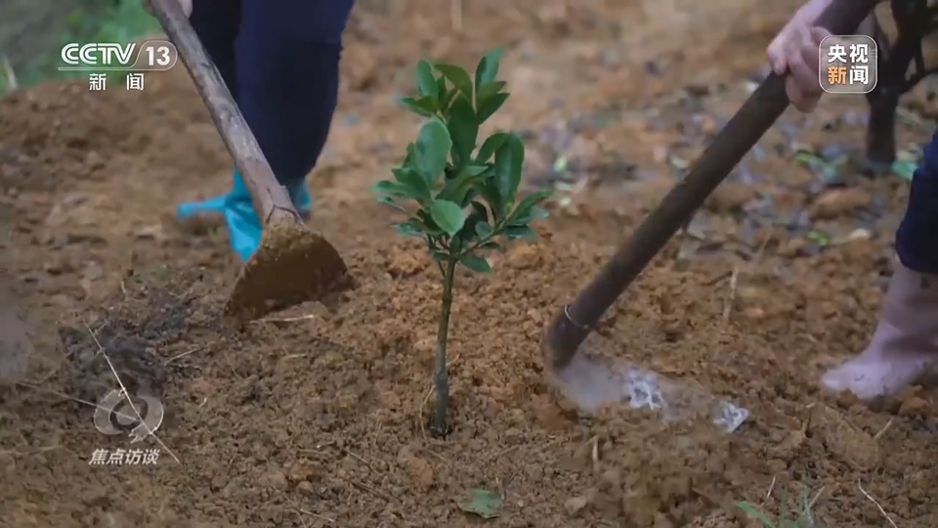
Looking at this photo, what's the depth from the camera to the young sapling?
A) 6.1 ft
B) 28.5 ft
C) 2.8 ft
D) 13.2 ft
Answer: A
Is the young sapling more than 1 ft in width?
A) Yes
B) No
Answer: B
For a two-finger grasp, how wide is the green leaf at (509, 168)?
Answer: 0.1 ft
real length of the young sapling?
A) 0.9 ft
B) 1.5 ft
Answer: B
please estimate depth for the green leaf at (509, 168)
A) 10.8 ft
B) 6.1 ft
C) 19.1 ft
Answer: B
